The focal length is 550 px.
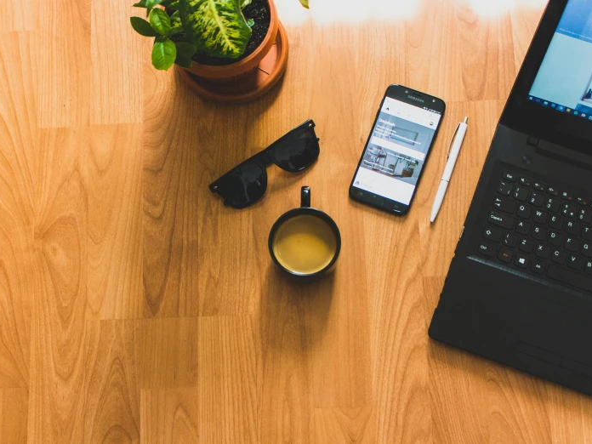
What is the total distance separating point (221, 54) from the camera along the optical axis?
1.92ft

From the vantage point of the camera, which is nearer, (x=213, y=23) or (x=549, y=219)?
(x=213, y=23)

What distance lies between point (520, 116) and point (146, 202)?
19.8 inches

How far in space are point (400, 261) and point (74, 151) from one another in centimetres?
47

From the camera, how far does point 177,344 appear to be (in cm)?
72

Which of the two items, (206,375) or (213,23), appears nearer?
(213,23)

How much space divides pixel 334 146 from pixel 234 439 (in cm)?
41

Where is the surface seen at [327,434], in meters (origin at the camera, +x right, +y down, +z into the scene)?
(0.04, 0.27, 0.71)

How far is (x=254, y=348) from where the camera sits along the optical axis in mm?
720

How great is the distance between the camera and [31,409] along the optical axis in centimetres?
72

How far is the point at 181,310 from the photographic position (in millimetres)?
730

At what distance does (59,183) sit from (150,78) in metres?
0.19

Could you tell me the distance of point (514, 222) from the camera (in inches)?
27.7

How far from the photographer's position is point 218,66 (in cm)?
66

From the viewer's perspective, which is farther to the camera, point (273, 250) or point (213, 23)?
point (273, 250)

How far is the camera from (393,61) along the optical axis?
2.53 feet

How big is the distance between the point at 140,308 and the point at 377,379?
324 millimetres

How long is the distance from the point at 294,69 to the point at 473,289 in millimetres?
384

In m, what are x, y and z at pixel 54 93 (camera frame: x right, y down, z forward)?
(-0.34, -0.18, 0.78)

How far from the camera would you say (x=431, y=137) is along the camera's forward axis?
748 mm

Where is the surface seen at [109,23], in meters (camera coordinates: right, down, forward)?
(-0.27, -0.28, 0.79)
